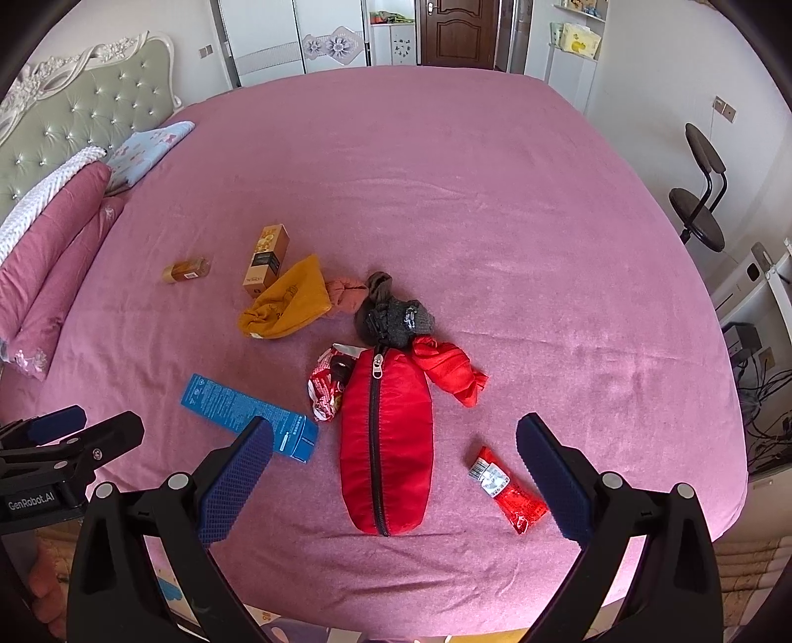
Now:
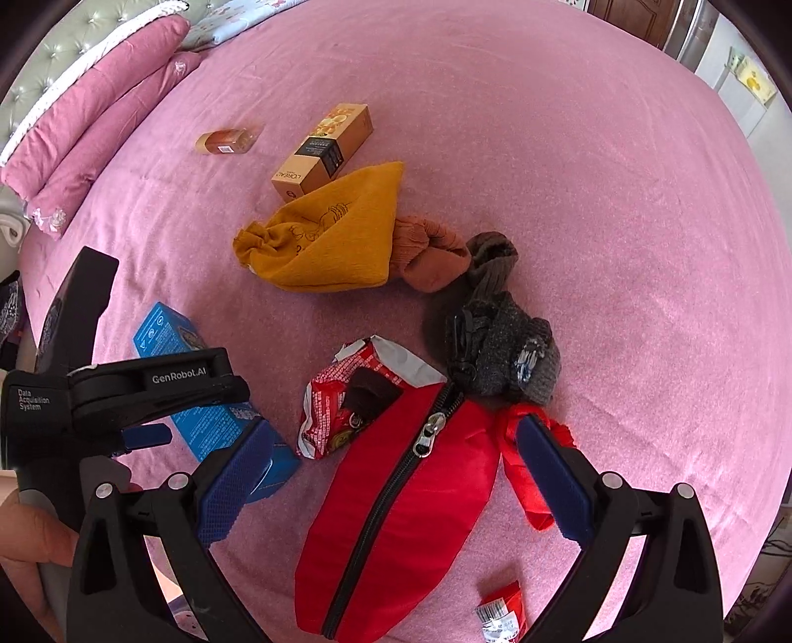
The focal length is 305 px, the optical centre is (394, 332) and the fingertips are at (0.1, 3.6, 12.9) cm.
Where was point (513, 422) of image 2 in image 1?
[416, 347]
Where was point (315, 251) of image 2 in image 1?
[289, 313]
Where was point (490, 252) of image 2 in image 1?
[378, 282]
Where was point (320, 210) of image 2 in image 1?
[281, 293]
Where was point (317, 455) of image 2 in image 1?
[327, 416]
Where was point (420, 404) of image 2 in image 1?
[368, 357]
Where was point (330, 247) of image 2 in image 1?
[296, 308]
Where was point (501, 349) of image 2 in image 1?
[396, 320]
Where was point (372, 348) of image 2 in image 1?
[335, 349]
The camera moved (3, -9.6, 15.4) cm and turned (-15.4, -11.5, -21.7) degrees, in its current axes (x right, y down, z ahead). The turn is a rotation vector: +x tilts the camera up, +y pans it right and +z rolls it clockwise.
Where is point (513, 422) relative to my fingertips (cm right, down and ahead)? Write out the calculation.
In image 1: (416, 347)
Lens distortion: small
With the camera's turn undone = (416, 347) rotated by (15.4, 11.5, 21.7) degrees = (488, 284)
Shift in y = 284 − 422 = -138 px
Pixels from centre = 284 − 332 = -48 px
Depth = (focal length × move down − pixels from centre × move ahead) / shift = (305 × (-9.6) − (-48) × 15.4) / (-138) = (-2928 − (-739.2)) / (-138) = -2188.8 / (-138) = 15.9 cm
Right of the camera ≈ 6.8 cm
Down from the camera ≈ 5.1 cm
Offset = (right, down, depth) − fingertips = (6.8, 5.1, 15.9) − (0.1, 3.6, 12.9) = (6.7, 1.5, 3.0) cm
Would closing now pinch that exact spot? no
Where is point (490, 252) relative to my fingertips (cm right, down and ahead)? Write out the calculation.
In image 1: (378, 282)
Lens distortion: too large to triangulate
Depth by eye ≈ 20.2 cm
Right of the camera ≈ 6.8 cm
Down from the camera ≈ -5.6 cm
Offset = (right, down, depth) − fingertips = (6.8, -5.6, 20.2) − (0.1, 3.6, 12.9) = (6.7, -9.2, 7.3) cm
Would closing now pinch that exact spot? no
